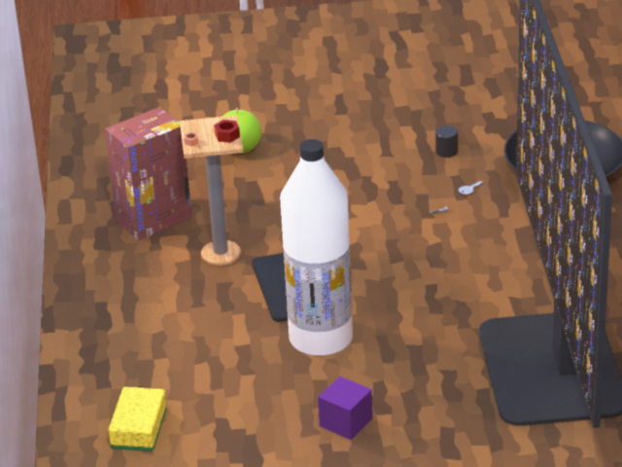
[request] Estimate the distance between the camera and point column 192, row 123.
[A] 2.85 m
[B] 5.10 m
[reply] [A] 2.85 m
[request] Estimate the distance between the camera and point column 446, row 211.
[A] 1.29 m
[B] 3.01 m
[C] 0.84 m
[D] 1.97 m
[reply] [B] 3.01 m
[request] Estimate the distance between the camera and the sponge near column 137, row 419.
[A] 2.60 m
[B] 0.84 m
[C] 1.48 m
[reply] [A] 2.60 m
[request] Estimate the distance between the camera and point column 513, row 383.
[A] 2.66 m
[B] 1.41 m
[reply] [A] 2.66 m
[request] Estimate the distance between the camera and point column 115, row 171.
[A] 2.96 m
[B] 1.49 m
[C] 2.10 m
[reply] [A] 2.96 m
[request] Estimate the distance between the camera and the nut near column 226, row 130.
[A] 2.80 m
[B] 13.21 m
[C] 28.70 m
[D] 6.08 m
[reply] [A] 2.80 m
